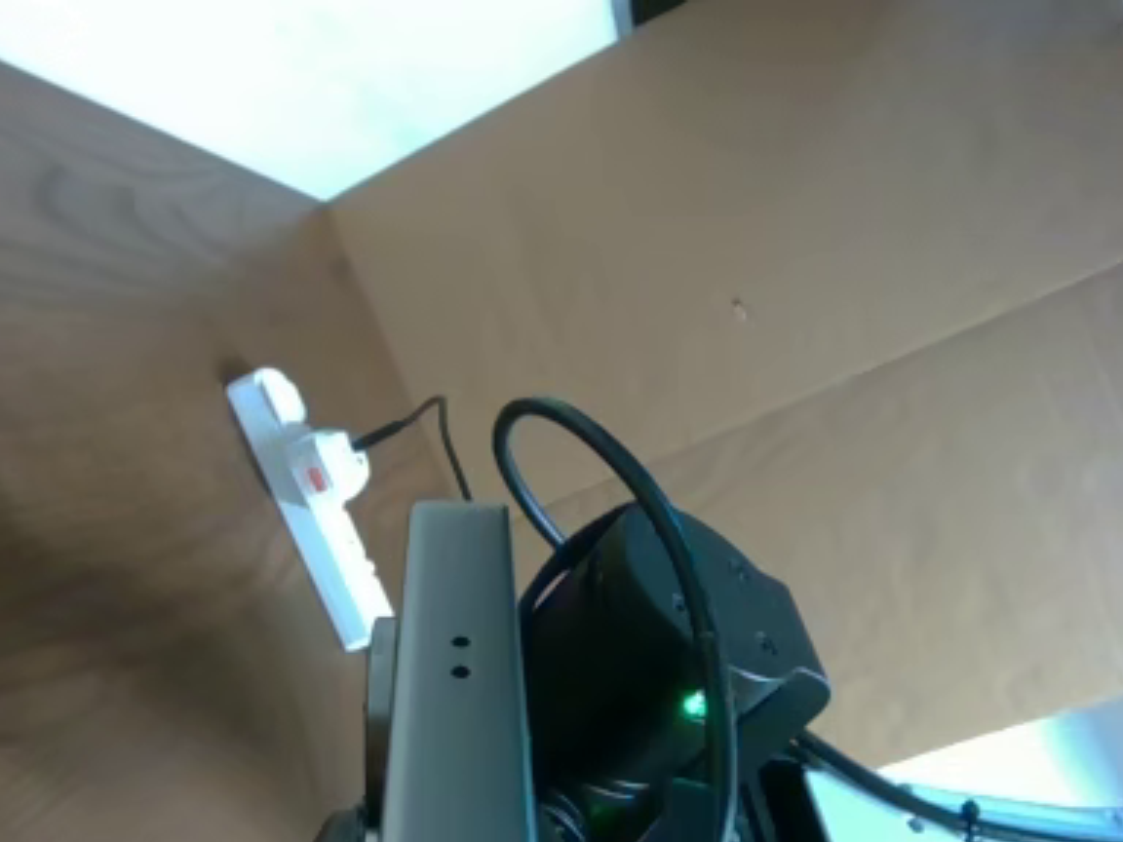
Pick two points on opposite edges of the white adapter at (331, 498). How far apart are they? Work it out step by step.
Real size ≈ 6.0 cm
Edges: (287, 520), (363, 483)
Size in the image = √((363 - 287)² + (520 - 483)²) = 85 px
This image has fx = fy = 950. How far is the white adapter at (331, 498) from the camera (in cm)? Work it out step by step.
Distance = focal length · real size / size in the image = 950 · 6.0 / 85 = 67.1 cm
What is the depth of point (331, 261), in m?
1.026
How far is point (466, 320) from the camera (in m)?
1.040
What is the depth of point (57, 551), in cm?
43.8
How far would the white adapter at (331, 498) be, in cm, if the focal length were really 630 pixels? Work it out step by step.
Distance = focal length · real size / size in the image = 630 · 6.0 / 85 = 44.5 cm
